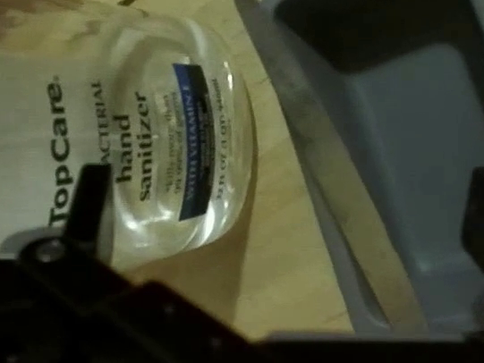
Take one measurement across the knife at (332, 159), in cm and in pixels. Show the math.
True span ≈ 1.4 cm
Endpoints: (309, 172), (347, 151)
Span in pixels = √((347 − 309)² + (172 − 151)²) = 43 px
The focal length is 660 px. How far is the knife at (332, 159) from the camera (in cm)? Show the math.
Distance from the camera = focal length × true span / span in pixels = 660 × 1.4 / 43 = 21.5 cm
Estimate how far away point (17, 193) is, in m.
0.17
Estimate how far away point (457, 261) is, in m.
0.23
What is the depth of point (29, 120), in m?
0.17
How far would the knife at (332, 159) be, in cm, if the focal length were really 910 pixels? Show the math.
Distance from the camera = focal length × true span / span in pixels = 910 × 1.4 / 43 = 29.6 cm
